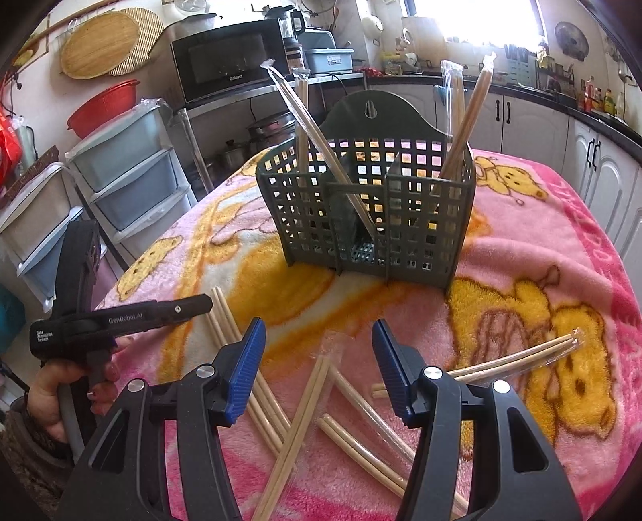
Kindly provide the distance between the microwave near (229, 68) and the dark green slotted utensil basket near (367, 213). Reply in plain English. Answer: distance from the microwave near (229, 68) to the dark green slotted utensil basket near (367, 213) is roughly 31.9 inches
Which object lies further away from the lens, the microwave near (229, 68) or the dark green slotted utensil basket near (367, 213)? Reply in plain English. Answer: Between the microwave near (229, 68) and the dark green slotted utensil basket near (367, 213), the more distant from the lens is the microwave.
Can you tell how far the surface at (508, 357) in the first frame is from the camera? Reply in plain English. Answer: In camera coordinates, the surface at (508, 357) in the first frame has a depth of 5.4 inches.
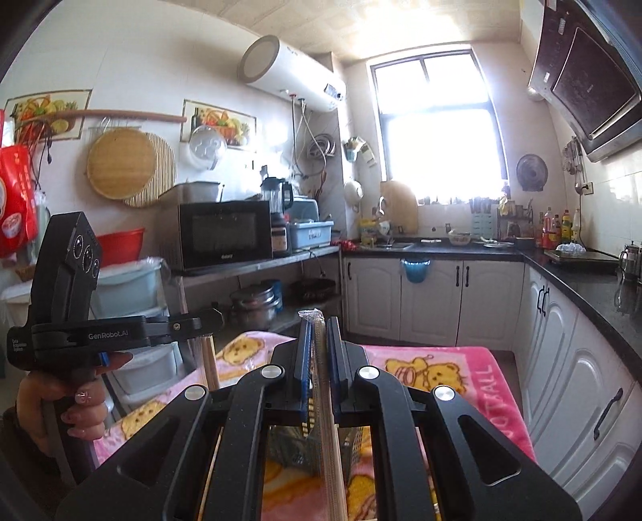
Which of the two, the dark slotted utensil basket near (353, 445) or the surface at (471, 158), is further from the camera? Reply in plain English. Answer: Of the dark slotted utensil basket near (353, 445) and the surface at (471, 158), the camera is farther from the surface at (471, 158).
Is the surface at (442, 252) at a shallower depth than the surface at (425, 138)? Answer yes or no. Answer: Yes.
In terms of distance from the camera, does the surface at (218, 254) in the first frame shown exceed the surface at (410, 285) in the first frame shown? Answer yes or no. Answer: Yes.
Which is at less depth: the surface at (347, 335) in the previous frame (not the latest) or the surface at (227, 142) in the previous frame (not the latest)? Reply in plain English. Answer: Between the surface at (347, 335) in the previous frame (not the latest) and the surface at (227, 142) in the previous frame (not the latest), the lens is nearest to the surface at (347, 335) in the previous frame (not the latest).
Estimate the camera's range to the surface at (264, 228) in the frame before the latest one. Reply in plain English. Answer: Judging by eye, the surface at (264, 228) in the frame before the latest one is 13.3 inches from the camera.
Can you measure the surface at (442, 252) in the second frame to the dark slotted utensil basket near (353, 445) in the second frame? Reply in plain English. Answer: The distance from the surface at (442, 252) in the second frame to the dark slotted utensil basket near (353, 445) in the second frame is 53.8 inches.
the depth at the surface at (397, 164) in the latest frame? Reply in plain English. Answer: Relative to the camera, the surface at (397, 164) in the latest frame sits at a depth of 81.3 inches.
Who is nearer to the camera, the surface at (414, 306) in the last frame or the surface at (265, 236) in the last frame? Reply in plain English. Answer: From the camera's viewpoint, the closer of the surface at (414, 306) in the last frame and the surface at (265, 236) in the last frame is the surface at (265, 236) in the last frame.
